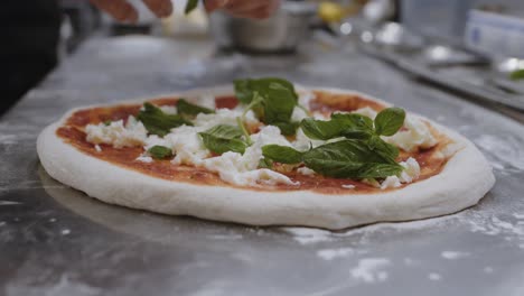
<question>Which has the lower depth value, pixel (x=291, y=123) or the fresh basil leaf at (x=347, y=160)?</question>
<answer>The fresh basil leaf at (x=347, y=160)</answer>
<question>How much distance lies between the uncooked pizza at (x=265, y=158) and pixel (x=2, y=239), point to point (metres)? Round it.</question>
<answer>0.17 meters</answer>
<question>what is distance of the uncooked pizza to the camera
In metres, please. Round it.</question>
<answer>0.58 meters</answer>
